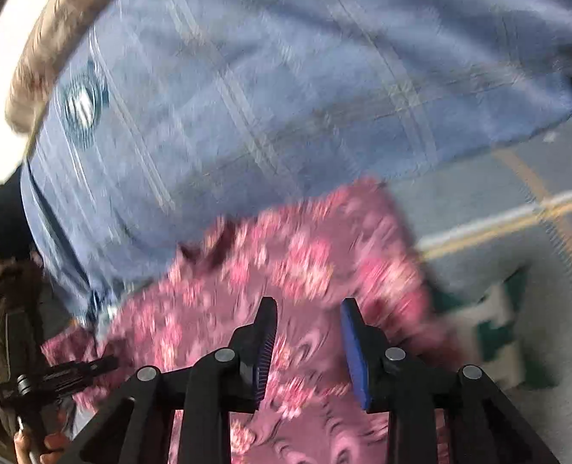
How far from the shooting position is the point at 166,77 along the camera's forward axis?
26.3 centimetres

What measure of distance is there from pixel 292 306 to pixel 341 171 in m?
0.156

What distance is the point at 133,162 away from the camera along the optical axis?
0.324 meters

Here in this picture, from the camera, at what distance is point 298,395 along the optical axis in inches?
5.52

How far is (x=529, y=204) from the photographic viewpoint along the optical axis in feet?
0.436

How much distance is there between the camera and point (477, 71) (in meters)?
0.170

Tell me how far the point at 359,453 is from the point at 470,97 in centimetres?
30.1

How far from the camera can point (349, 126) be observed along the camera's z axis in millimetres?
243

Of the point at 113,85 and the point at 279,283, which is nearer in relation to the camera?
the point at 279,283

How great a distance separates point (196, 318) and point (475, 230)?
0.262m

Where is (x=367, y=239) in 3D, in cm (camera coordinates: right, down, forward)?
(6.0, 0.5, 18.8)

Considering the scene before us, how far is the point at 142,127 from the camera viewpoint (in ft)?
0.984

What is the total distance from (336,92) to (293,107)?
0.155 feet

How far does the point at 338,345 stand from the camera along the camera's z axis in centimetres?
14.8

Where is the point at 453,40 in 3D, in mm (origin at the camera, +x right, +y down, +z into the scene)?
(155, -185, 162)

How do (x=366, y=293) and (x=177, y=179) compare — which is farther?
(x=177, y=179)

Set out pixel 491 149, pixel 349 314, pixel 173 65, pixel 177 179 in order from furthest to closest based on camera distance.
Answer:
pixel 177 179
pixel 173 65
pixel 491 149
pixel 349 314

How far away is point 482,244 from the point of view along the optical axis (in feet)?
0.469

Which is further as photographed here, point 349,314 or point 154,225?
point 154,225

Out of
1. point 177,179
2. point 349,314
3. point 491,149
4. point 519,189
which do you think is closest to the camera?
point 349,314

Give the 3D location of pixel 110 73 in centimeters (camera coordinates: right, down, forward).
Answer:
(-26.2, -23.0, 27.1)

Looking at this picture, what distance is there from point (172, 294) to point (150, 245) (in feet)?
0.408

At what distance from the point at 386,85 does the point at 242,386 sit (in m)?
0.258
